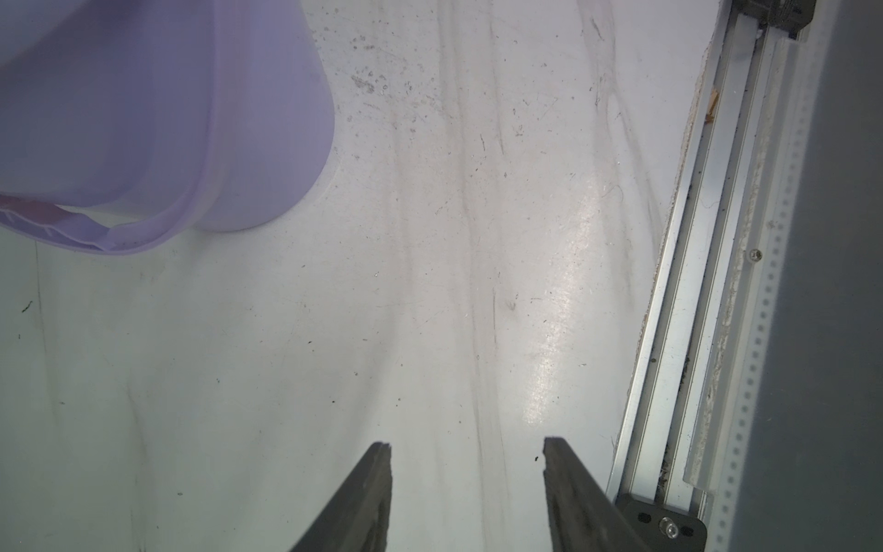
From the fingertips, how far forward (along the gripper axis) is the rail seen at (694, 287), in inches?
6.5 inches
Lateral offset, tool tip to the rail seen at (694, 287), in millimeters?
right by 206 millimeters
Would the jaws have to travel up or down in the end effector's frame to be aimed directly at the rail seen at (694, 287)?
down
